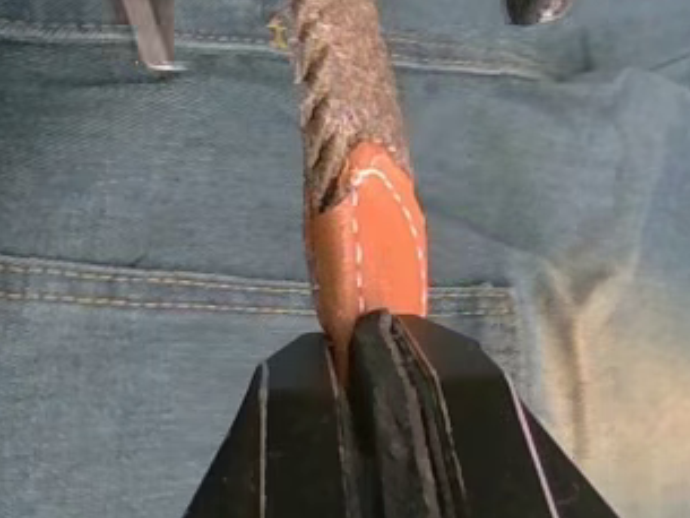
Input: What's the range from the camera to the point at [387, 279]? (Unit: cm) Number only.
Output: 9.7
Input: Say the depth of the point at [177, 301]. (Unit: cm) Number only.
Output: 23.5
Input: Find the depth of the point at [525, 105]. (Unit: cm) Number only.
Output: 31.8
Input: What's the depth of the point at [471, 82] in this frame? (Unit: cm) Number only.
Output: 30.9
